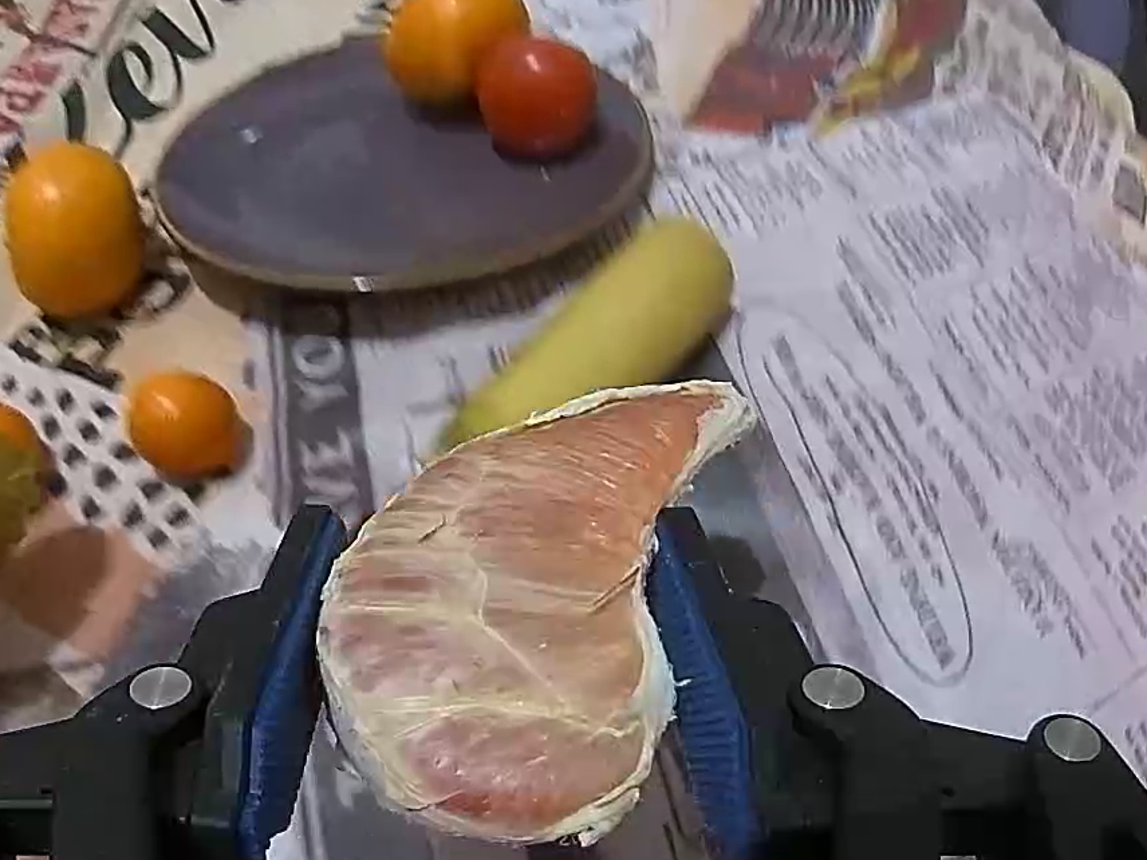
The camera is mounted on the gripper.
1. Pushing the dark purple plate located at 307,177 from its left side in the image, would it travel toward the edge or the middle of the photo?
the middle
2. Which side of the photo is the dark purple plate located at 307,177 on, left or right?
left
